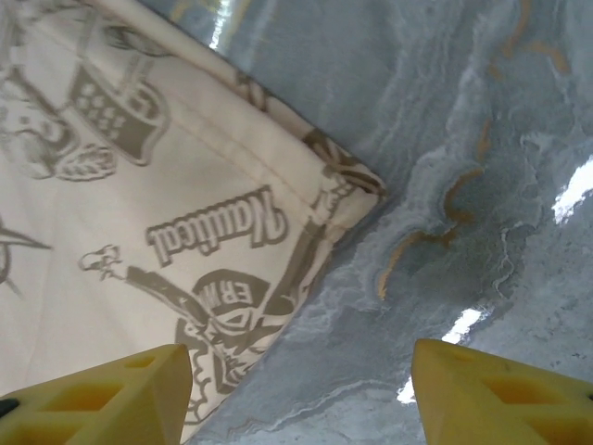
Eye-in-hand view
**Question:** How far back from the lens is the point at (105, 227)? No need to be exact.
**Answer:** 0.15 m

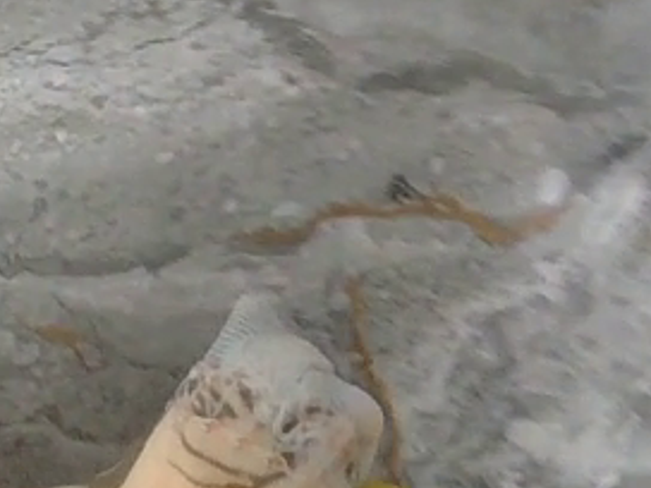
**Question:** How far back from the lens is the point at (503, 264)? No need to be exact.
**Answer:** 0.13 m

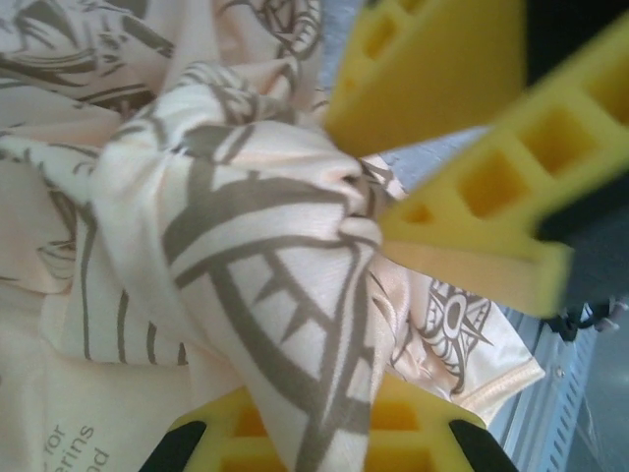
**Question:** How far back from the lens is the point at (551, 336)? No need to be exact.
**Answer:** 0.32 m

